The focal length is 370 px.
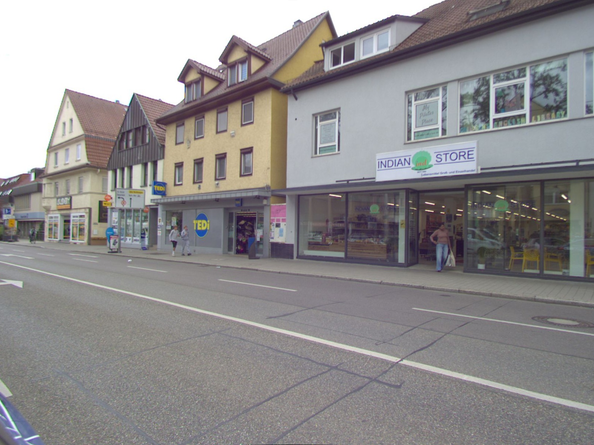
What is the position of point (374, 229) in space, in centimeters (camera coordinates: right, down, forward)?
(459, 42, 2205)

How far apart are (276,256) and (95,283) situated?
9.60m

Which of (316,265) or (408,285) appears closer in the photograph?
(408,285)

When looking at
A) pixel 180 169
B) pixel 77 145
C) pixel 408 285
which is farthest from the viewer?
pixel 77 145

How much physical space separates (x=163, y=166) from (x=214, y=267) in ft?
42.6

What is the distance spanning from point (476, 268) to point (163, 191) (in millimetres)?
19563

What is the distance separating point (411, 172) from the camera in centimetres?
1278

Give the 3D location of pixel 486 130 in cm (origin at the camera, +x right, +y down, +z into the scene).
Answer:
(626, -296, 1224)

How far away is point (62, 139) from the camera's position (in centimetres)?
3878

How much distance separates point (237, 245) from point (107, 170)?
65.0 feet

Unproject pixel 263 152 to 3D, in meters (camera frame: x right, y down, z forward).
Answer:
(-1.76, -3.49, 19.08)

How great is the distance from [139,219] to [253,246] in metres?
13.6

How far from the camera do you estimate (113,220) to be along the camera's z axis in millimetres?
30600

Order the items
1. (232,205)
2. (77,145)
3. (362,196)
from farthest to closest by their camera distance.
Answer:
1. (77,145)
2. (232,205)
3. (362,196)

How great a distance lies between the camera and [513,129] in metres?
11.7

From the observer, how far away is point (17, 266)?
554 inches

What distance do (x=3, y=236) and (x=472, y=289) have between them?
53.4 metres

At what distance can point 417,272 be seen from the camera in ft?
41.4

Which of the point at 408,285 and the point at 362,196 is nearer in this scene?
the point at 408,285

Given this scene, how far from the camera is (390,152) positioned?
13.2 m

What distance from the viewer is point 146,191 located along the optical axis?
1056 inches

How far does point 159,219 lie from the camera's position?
2562 centimetres

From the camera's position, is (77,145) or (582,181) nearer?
(582,181)
